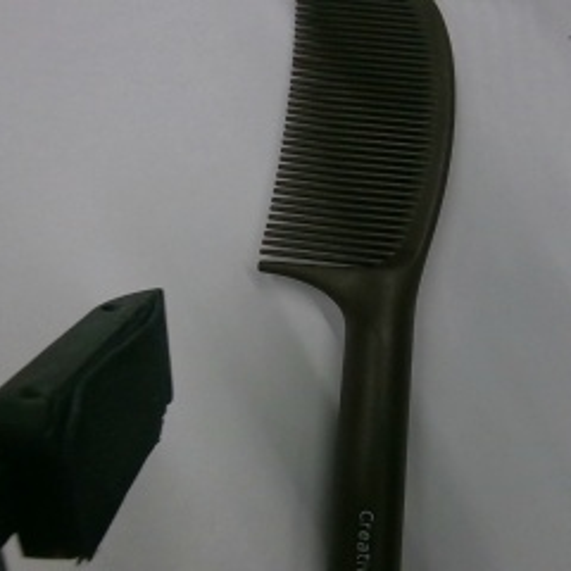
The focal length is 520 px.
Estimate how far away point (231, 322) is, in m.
0.147
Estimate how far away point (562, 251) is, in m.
0.160
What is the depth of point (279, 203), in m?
0.151
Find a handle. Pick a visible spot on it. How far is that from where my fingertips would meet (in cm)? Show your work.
Where the fingertips would meet: pixel (373, 315), depth ≈ 11.2 cm
Handle: pixel (377, 403), depth ≈ 13.1 cm
Ahead = object depth - fingertip depth = 13.1 - 11.2 = 1.9 cm
Right of the fingertips ≈ 0.3 cm
Down from the fingertips ≈ 2.3 cm
Distance = √(ahead² + right² + down²) = √(1.9² + 0.3² + 2.3²) = 3.0 cm
